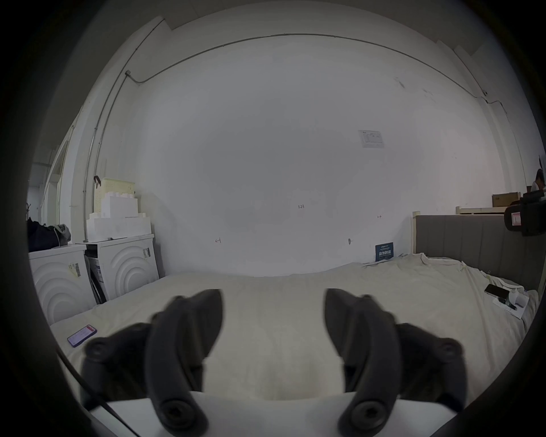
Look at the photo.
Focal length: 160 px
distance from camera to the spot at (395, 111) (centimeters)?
Around 102 cm.

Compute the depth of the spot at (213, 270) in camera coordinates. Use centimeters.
Approximately 119 cm.

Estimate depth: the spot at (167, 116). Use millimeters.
Estimated at 1230 mm.

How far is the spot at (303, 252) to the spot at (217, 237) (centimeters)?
Best guess: 66 cm.

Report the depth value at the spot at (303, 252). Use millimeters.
That's 1125 mm.

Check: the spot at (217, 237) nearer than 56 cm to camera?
No.

